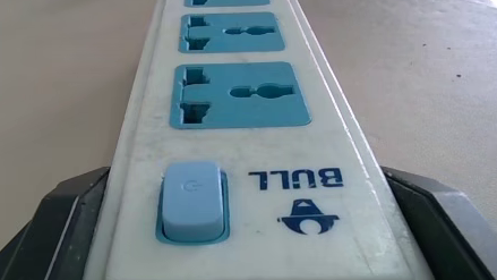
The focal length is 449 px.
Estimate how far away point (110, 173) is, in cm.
9.4
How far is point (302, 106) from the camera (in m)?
0.11
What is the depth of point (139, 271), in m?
0.07
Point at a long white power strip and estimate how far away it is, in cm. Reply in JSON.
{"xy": [242, 127], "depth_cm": 10.2}
